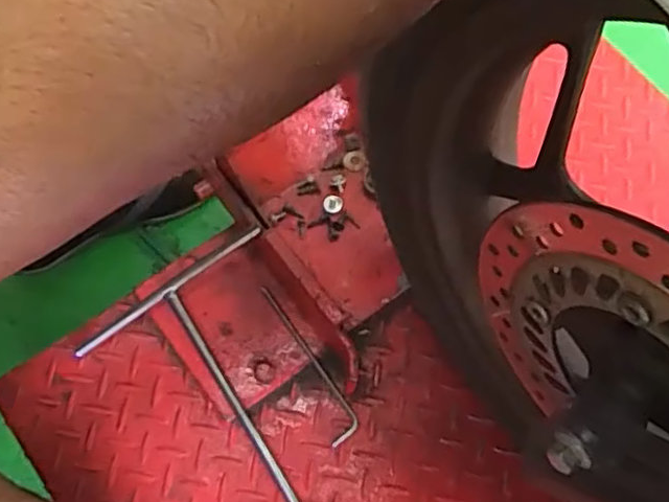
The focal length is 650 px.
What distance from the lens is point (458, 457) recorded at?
0.542 meters

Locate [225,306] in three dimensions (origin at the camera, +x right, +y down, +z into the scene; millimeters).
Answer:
(-98, 52, 584)

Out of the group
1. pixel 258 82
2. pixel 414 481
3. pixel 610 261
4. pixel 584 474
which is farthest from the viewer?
pixel 414 481

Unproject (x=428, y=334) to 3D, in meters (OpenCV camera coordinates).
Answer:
(0.085, 0.077, 0.585)

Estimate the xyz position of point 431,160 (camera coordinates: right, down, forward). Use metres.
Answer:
(0.060, -0.054, 0.407)

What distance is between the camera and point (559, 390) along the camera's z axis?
1.243 ft

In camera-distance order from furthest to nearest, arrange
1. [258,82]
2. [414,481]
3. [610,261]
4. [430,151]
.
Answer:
[414,481] → [430,151] → [610,261] → [258,82]

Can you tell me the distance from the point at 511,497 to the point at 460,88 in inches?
13.81

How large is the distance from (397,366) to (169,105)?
0.468 metres

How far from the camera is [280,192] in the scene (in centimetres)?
62.6

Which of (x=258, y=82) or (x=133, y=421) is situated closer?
(x=258, y=82)

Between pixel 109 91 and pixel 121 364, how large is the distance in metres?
0.483

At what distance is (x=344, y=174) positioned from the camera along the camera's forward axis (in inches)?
24.73

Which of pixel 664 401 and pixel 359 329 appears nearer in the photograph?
pixel 664 401

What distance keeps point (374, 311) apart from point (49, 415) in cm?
29.3

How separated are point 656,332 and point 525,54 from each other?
14.4 centimetres

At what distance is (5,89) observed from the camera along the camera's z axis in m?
0.126

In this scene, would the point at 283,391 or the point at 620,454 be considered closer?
the point at 620,454

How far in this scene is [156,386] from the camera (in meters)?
0.562

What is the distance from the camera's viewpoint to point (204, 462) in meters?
0.533

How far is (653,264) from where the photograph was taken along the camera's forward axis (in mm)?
247

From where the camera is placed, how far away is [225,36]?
12.6 cm

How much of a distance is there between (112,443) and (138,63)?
48.2 centimetres
